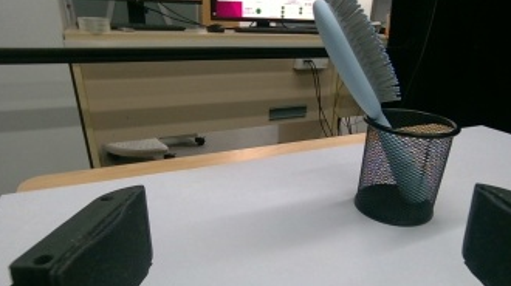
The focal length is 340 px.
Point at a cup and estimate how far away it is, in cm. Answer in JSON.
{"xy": [408, 147], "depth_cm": 30.0}
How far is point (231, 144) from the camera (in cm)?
228.8
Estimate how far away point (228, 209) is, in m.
0.355
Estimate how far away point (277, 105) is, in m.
1.637
